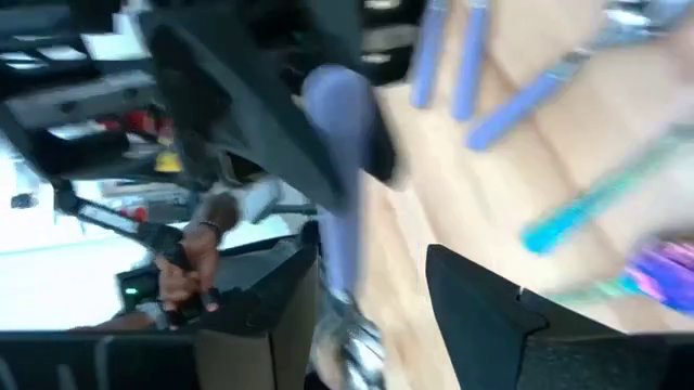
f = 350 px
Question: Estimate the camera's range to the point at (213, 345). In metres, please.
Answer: Around 0.036 metres

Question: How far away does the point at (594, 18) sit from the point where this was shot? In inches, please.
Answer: Around 8.0 inches

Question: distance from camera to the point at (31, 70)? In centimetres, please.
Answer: Around 12.2 centimetres

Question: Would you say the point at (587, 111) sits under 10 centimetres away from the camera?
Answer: No

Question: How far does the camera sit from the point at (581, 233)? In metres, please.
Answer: Around 0.223 metres

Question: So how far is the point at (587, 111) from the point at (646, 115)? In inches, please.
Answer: Around 1.2 inches

